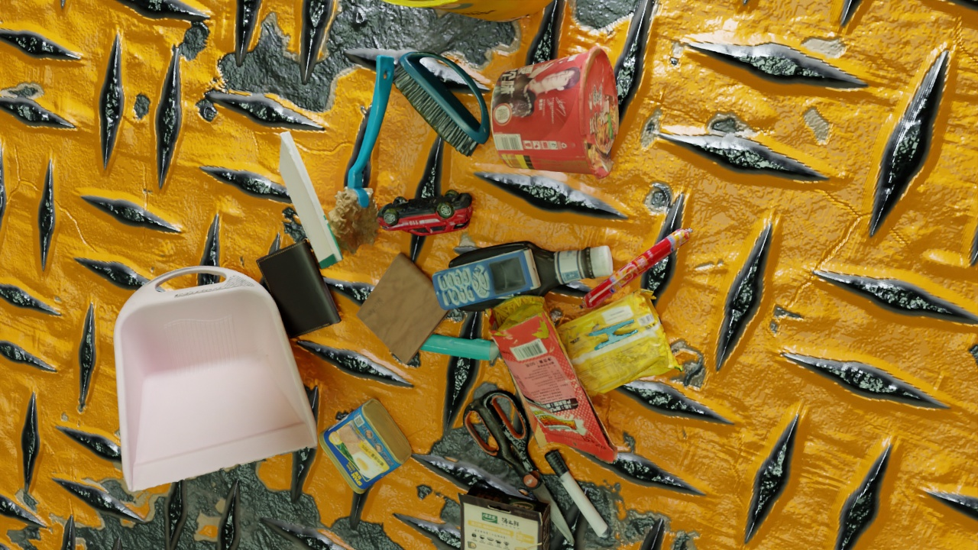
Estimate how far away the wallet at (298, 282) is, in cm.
96.1
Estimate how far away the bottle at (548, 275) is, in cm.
84.8
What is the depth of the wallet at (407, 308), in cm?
91.5
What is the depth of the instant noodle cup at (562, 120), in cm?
76.2
